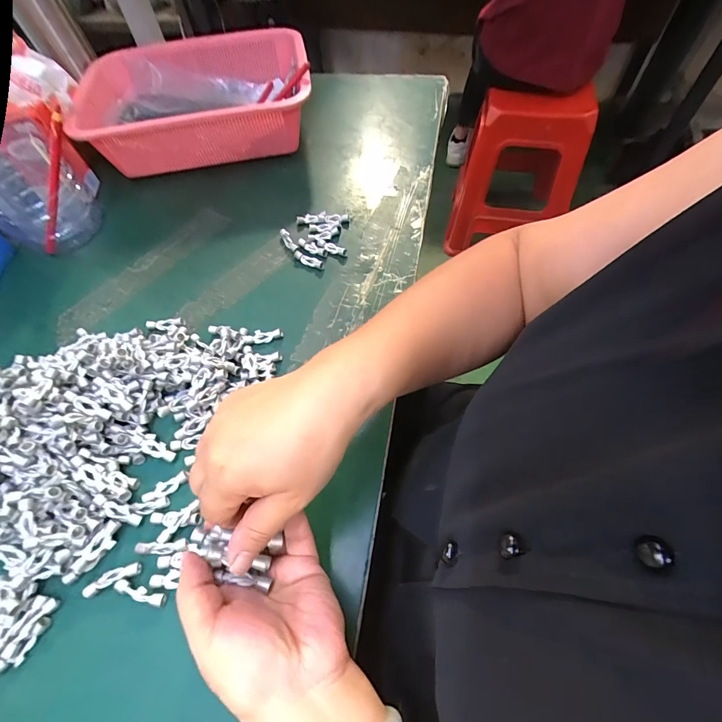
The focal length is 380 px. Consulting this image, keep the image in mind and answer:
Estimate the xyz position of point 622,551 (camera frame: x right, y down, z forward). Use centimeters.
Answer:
(9.0, 6.5, 13.2)

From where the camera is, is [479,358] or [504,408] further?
[479,358]

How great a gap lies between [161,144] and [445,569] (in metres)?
0.56

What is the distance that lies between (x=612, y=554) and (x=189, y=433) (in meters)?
0.31

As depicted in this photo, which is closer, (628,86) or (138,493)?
(138,493)

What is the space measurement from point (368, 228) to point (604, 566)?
0.40 meters

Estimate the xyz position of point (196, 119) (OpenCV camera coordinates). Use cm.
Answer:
(-19.8, -29.0, 46.1)

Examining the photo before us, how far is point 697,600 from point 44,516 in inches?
15.08

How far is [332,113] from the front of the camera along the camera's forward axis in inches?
22.71

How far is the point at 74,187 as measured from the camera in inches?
17.82

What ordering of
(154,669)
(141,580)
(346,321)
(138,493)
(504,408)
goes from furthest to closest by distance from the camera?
(346,321) > (138,493) > (141,580) > (154,669) > (504,408)

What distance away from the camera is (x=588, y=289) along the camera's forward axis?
0.21 metres

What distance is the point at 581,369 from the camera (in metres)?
0.18

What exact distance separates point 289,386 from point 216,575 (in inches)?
5.06

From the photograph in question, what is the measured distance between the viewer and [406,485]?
13.00 inches

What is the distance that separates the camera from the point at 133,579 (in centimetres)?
27.7

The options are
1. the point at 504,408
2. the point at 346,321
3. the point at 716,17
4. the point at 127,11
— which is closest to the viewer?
the point at 504,408

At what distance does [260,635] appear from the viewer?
0.19m

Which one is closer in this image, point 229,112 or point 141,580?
point 141,580

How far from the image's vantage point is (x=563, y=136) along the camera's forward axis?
3.583ft

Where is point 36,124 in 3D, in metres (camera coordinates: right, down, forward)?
(-0.356, -0.261, 0.422)

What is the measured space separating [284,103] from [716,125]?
6.552ft

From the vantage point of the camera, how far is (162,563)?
0.28 meters
